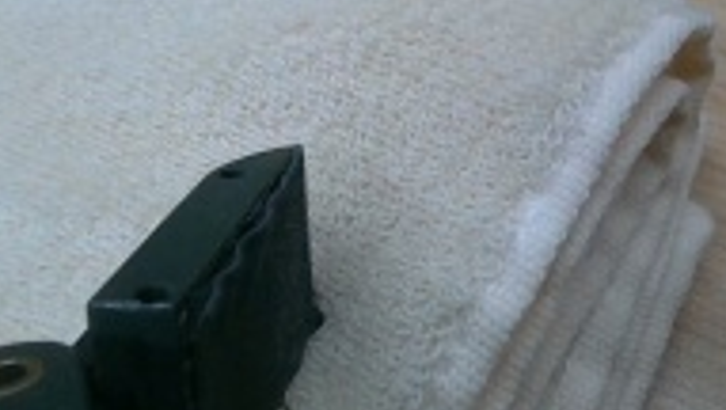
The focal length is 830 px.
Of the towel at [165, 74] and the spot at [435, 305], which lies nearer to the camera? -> The spot at [435, 305]
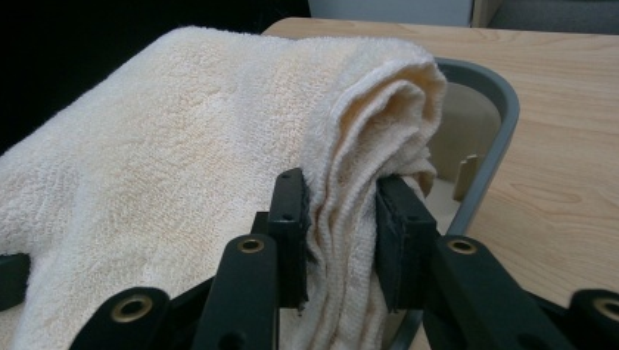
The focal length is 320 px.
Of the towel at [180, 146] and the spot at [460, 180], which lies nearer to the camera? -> The towel at [180, 146]
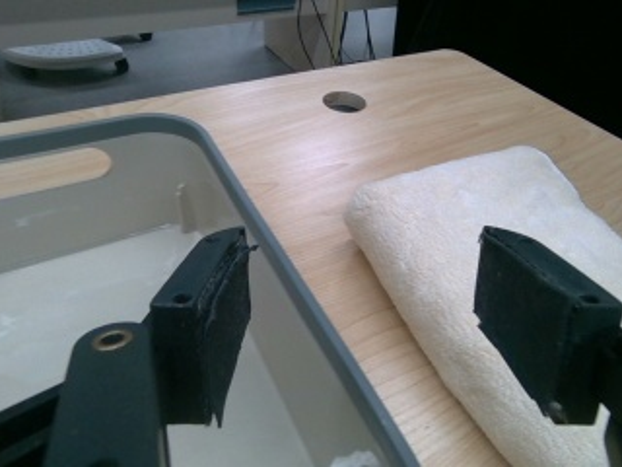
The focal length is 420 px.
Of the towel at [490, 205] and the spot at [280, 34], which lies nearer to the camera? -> The towel at [490, 205]
